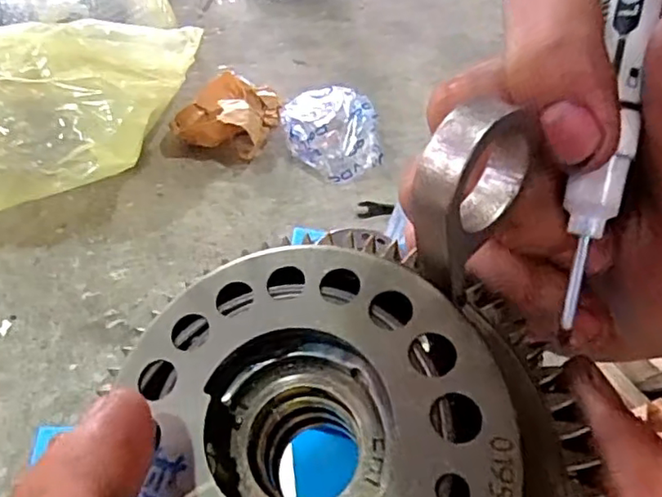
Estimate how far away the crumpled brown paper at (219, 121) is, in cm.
76.2
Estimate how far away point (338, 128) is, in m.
0.725
